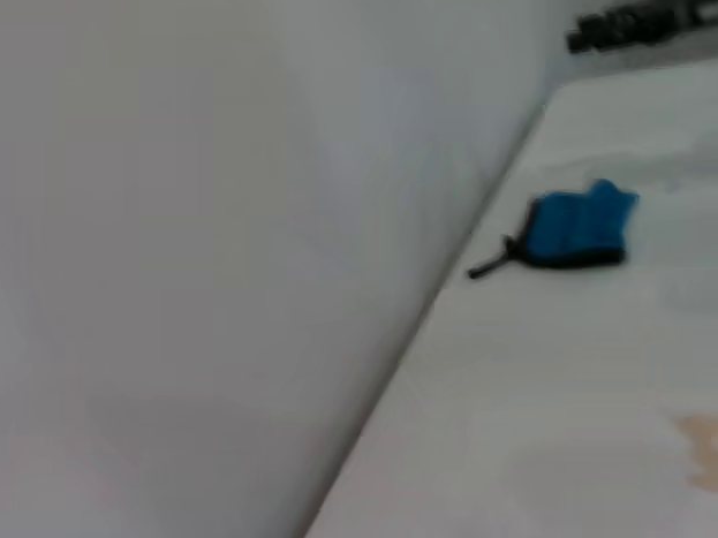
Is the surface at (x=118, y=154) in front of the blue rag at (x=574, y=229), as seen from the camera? Yep.
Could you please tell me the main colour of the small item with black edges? It is mainly blue.
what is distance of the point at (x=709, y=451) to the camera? 436 millimetres.
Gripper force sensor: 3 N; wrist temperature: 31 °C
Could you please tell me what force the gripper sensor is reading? It reads 3 N.
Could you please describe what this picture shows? A blurry, tilted view shows a pale surface beside a plain wall, with a small item with dark edges lying on the surface and a dark object near the top right corner.
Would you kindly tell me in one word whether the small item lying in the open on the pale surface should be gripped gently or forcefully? Gently
